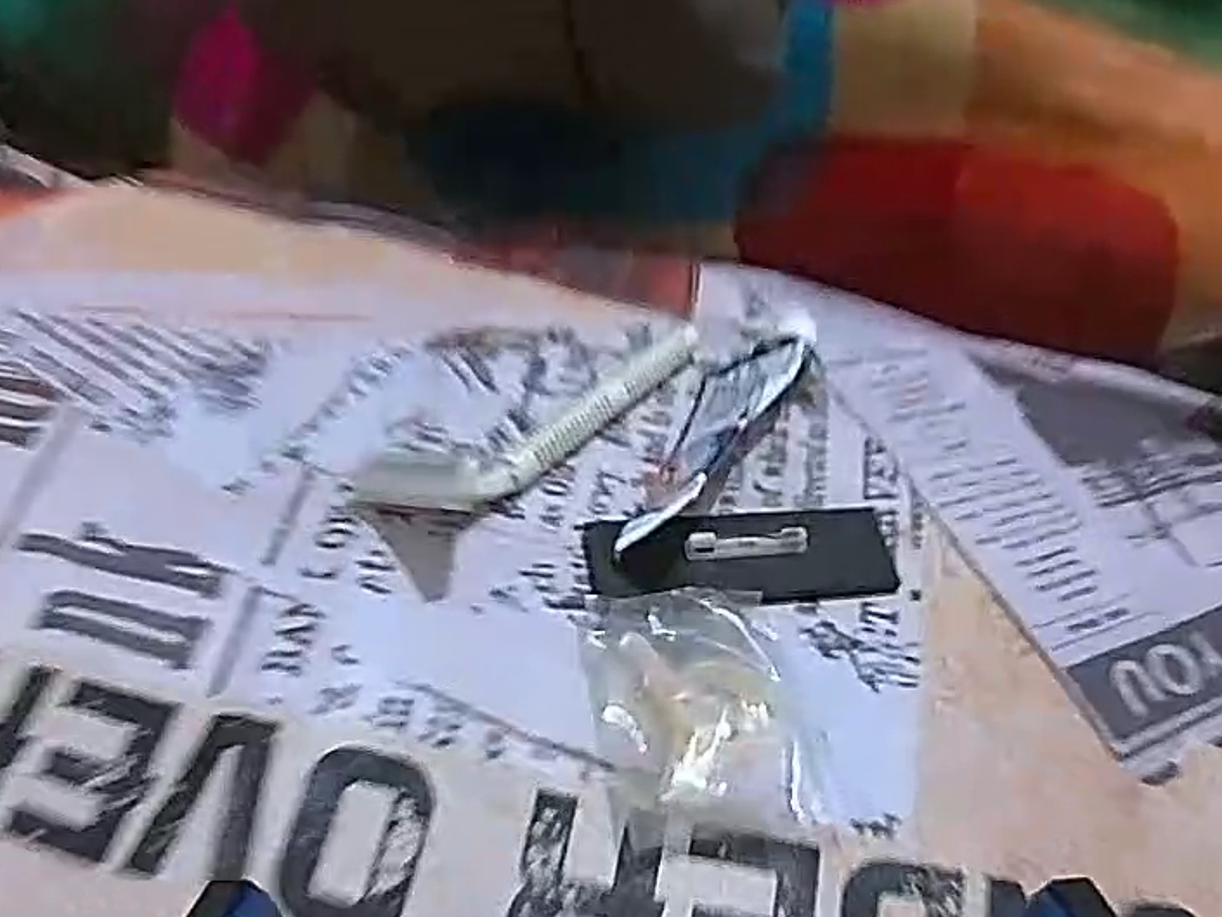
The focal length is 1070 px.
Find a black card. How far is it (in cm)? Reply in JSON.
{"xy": [741, 553], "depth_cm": 25.1}
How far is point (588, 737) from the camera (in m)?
0.221
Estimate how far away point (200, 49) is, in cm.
42.6
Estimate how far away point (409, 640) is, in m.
0.228
